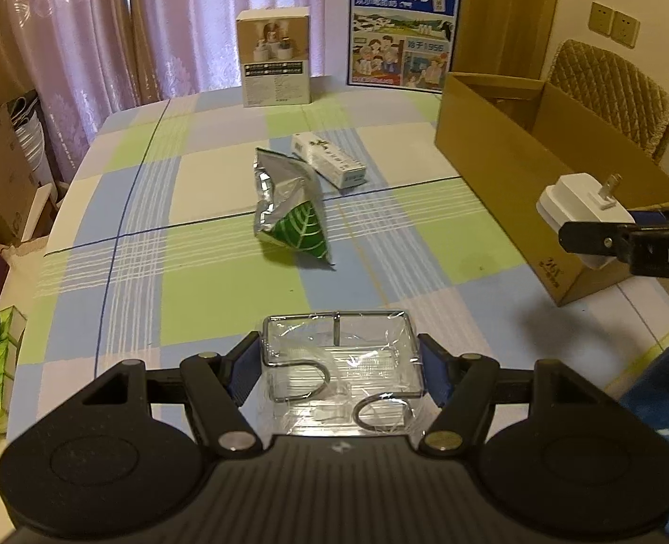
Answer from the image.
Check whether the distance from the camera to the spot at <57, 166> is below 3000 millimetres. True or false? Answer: true
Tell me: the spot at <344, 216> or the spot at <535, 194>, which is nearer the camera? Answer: the spot at <535, 194>
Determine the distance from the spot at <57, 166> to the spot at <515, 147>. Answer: 1855 millimetres
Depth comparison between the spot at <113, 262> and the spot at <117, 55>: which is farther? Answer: the spot at <117, 55>
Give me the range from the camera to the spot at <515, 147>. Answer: 335 millimetres
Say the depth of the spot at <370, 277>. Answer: 354 millimetres
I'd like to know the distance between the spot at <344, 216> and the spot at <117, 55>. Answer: 1401 millimetres
